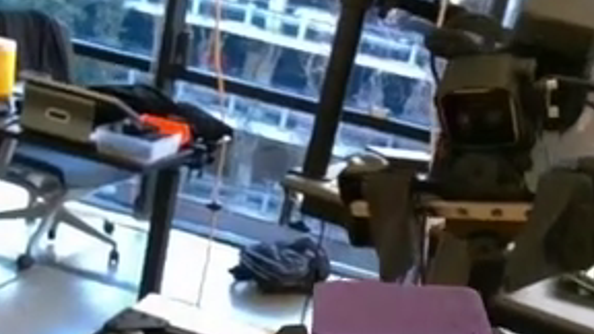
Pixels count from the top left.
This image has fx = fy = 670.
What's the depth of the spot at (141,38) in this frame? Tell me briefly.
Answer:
Around 3.74 m.
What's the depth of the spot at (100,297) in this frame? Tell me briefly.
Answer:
I'd estimate 2.82 m.
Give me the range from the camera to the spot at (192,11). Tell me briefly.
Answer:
The camera is 3.66 m from the spot at (192,11).
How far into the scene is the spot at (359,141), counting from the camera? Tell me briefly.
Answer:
I'd estimate 3.47 m.
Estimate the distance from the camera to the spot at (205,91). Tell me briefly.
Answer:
Close to 3.70 m.
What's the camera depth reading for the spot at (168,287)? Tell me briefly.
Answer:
Its depth is about 2.86 m.
